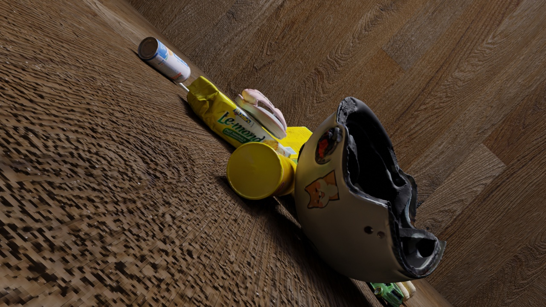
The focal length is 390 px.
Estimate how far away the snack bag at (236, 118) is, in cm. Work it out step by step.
Opposite edges: (195, 79), (287, 156)
True span parallel to the image plane: about 25.2 cm
Apparent span = sqrt((287 - 195)^2 + (156 - 79)^2) = 120 px
Distance from the camera = focal length * true span / apparent span = 390 * 25.2 / 120 = 81.9 cm
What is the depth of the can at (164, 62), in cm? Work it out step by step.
Opposite edges: (140, 42), (189, 77)
True span parallel to the image plane: about 13.7 cm
Apparent span = sqrt((189 - 140)^2 + (77 - 42)^2) = 60 px
Distance from the camera = focal length * true span / apparent span = 390 * 13.7 / 60 = 89.0 cm
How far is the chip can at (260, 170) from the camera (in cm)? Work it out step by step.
Opposite edges: (225, 170), (295, 170)
True span parallel to the image plane: about 10.3 cm
Apparent span = 295 - 225 = 70 px
Distance from the camera = focal length * true span / apparent span = 390 * 10.3 / 70 = 57.4 cm
